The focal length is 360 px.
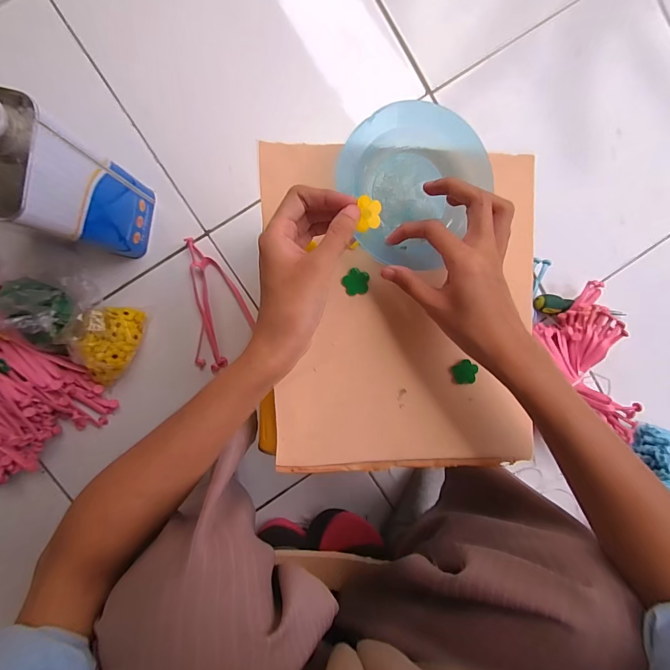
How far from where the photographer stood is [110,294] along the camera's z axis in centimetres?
52.4

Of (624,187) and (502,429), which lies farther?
(624,187)

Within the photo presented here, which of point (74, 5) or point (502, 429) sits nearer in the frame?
point (502, 429)

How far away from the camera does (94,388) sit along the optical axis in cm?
52.5

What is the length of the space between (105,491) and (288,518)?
0.395 meters

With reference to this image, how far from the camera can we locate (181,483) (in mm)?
256

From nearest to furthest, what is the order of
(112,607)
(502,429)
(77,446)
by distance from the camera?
1. (112,607)
2. (502,429)
3. (77,446)

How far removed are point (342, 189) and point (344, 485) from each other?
465 millimetres

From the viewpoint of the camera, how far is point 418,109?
284 millimetres

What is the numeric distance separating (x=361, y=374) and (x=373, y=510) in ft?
1.161

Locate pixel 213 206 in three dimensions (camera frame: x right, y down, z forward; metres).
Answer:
(-0.186, -0.197, 0.557)

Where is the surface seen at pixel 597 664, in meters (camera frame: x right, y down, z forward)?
(0.159, 0.200, 0.220)

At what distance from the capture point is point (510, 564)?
0.275 m

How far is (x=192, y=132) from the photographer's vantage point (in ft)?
1.806

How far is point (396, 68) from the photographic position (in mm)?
567

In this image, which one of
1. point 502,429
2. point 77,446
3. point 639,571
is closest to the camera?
point 639,571

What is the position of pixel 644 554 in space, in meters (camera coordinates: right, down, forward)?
(0.201, 0.143, 0.237)

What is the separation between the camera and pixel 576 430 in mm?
251

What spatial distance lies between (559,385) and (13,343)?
0.629m

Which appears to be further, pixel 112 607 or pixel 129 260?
pixel 129 260

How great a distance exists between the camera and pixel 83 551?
0.228 metres

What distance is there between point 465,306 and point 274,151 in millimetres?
200

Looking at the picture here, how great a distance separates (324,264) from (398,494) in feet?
1.559
